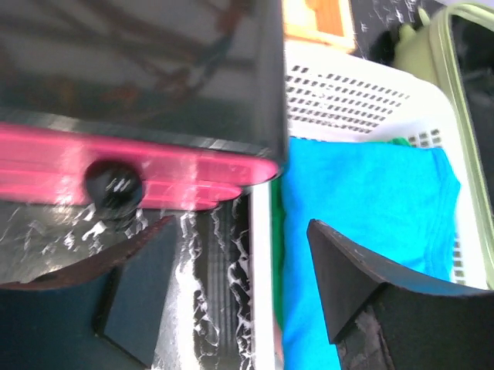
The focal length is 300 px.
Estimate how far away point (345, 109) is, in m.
0.367
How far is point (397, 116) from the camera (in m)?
0.385
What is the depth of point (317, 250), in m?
0.135
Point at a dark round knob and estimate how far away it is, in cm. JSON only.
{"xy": [113, 183], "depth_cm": 14.2}
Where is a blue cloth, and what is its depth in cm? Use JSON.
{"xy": [388, 196], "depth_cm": 30.0}
